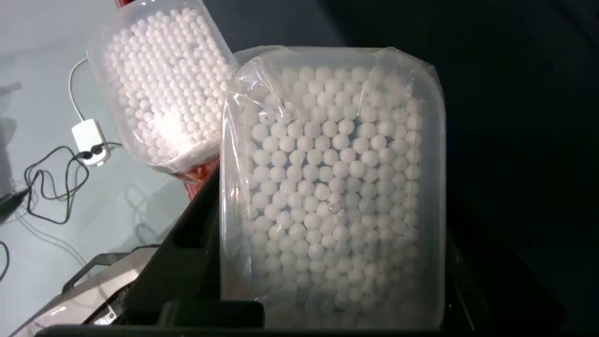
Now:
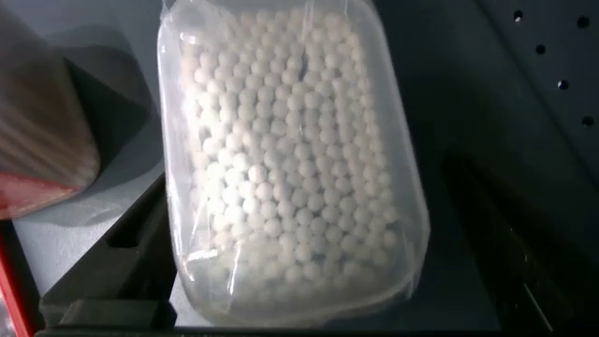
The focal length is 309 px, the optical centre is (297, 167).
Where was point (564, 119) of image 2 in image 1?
out of view
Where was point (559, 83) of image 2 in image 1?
out of view
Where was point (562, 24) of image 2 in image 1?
out of view
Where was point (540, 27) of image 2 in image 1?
out of view
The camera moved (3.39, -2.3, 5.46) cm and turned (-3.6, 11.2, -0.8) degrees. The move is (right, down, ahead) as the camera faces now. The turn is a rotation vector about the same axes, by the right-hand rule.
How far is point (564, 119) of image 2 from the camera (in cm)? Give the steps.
In image 1: out of view, so can't triangulate
Estimated depth ≈ 16.0 cm
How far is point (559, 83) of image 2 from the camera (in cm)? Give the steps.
In image 1: out of view, so can't triangulate
Estimated depth ≈ 16.1 cm
